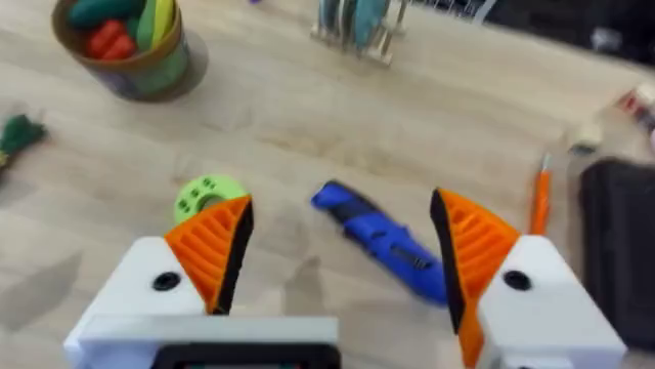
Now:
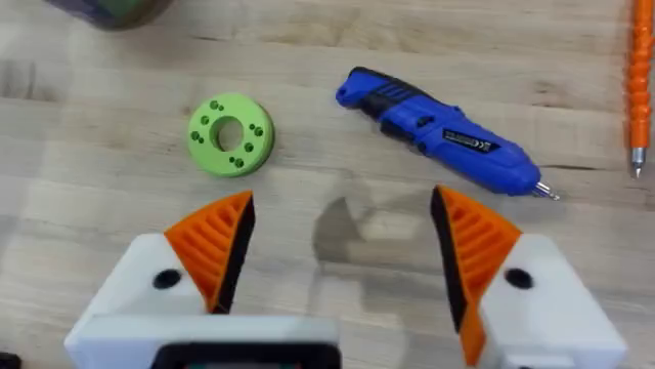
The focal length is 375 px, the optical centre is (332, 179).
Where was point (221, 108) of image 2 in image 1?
[212, 186]
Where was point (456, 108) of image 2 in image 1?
[404, 229]
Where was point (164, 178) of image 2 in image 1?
[140, 237]
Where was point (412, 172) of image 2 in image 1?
[362, 273]
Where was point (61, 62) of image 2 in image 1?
[74, 115]
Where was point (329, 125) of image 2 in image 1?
[300, 220]
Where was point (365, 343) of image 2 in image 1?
out of view
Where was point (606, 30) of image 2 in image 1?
[518, 193]
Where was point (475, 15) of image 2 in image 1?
[427, 160]
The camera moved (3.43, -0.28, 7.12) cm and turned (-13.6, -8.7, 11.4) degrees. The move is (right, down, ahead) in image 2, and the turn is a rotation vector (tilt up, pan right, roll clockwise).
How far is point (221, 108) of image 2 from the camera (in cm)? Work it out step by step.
Match in image 1: (212, 186)
Lens distortion: small
Corrected for the turn = (212, 186) rotated by (13.6, 8.7, -11.4) degrees = (266, 115)
Disparity in x = 266 - 221 = 45 px
Pixels from centre = 266 - 332 = -66 px
Depth = (focal length * move right - pixels from centre * move ahead) / disparity = (375 * 3.43 - (-66) * 7.12) / 45 = (1286.25 - (-469.92)) / 45 = 1756.17 / 45 = 39.0 cm
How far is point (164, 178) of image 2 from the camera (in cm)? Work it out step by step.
Match in image 1: (140, 237)
Lens distortion: small
Corrected for the turn = (140, 237) rotated by (13.6, 8.7, -11.4) degrees = (215, 176)
Disparity in x = 215 - 164 = 51 px
Pixels from centre = 215 - 332 = -117 px
Depth = (focal length * move right - pixels from centre * move ahead) / disparity = (375 * 3.43 - (-117) * 7.12) / 51 = (1286.25 - (-833.04)) / 51 = 2119.29 / 51 = 41.6 cm
